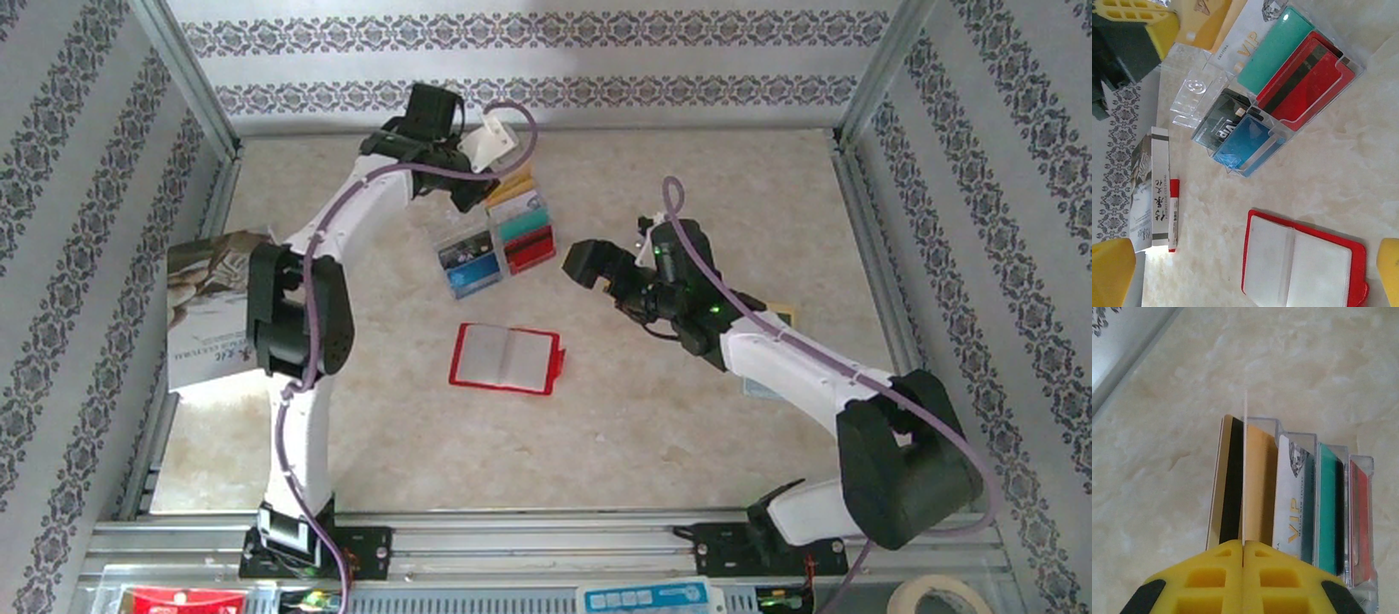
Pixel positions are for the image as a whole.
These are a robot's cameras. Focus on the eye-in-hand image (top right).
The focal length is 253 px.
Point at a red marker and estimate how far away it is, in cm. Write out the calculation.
Position in the image: (1173, 214)
Endpoints: (1172, 252), (1174, 178)
Span in pixels = sqrt((1174 - 1172)^2 + (252 - 178)^2) = 74 px
Real span ≈ 14.5 cm
Distance = focal length * real span / span in pixels = 253 * 14.5 / 74 = 49.6 cm
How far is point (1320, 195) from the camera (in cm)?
25.1
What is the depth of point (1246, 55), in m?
0.255
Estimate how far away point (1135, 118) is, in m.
0.728
